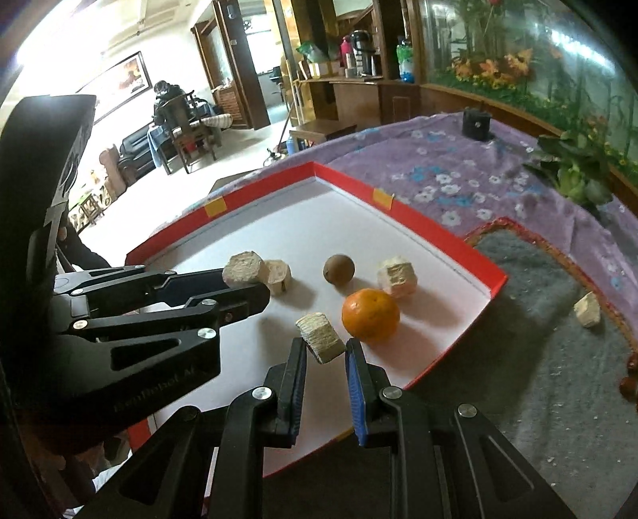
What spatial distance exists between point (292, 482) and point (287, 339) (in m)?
0.094

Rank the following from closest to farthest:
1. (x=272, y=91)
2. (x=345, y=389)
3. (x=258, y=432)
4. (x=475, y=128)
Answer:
1. (x=258, y=432)
2. (x=345, y=389)
3. (x=475, y=128)
4. (x=272, y=91)

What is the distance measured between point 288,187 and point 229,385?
0.238 metres

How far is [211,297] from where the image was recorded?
11.4 cm

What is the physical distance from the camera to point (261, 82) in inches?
115.94

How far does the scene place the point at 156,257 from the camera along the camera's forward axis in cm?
24.1

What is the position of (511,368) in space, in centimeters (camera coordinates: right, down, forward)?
(13.0, 5.8, 12.4)

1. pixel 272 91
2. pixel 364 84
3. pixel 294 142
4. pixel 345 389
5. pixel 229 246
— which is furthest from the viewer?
pixel 272 91

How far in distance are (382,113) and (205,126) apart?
2.301m

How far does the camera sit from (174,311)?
9.0 centimetres

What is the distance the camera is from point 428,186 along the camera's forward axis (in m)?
0.268

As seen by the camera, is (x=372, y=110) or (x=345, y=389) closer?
(x=345, y=389)

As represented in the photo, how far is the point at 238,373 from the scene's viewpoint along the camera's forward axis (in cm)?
14.7

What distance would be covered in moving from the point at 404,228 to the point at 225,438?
20.7 cm

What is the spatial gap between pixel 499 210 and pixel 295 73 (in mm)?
2064

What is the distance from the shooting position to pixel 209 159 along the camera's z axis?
2.647 meters

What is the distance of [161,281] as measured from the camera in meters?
0.126

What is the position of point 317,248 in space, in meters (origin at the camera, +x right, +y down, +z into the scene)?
(-0.003, -0.030, 0.213)

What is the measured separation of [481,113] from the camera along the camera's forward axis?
31.9 cm

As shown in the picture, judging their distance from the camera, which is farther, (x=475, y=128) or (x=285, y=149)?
(x=285, y=149)

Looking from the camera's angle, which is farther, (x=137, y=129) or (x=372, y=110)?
(x=137, y=129)

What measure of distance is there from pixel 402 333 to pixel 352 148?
0.322 meters

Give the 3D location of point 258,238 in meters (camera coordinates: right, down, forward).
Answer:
(-0.062, -0.044, 0.235)
